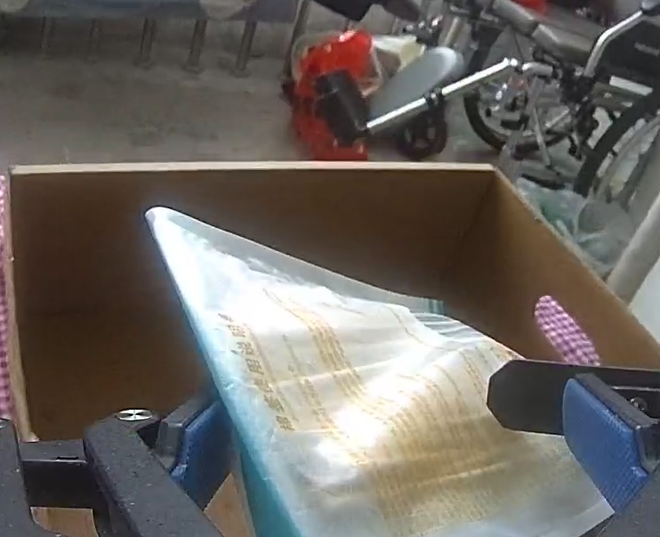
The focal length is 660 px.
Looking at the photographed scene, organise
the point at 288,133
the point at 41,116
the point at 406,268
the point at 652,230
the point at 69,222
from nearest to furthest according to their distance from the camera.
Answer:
the point at 69,222
the point at 406,268
the point at 652,230
the point at 41,116
the point at 288,133

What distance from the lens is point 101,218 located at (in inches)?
15.35

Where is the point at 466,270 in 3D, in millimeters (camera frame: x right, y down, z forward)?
(110, 2, 536)

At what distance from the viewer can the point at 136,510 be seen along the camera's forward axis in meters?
0.076

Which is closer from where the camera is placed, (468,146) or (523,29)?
(523,29)

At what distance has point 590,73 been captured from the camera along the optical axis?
3.849 ft

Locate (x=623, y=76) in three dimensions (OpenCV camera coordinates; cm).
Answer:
(58.5, -38.5, 121.2)

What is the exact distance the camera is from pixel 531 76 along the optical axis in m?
1.185

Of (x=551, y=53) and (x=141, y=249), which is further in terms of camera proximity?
(x=551, y=53)

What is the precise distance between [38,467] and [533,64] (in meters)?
1.214

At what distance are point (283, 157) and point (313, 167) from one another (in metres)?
1.133

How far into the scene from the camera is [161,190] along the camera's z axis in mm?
395

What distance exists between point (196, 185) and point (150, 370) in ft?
0.377

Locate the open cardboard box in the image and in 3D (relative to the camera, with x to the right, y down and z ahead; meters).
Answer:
(269, 209), at (-0.040, -0.038, 0.439)

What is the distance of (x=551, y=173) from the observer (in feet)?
4.435

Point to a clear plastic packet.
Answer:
(384,407)

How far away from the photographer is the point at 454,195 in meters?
0.494

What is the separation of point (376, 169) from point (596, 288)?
0.171 m

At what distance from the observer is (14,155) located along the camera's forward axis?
1271mm
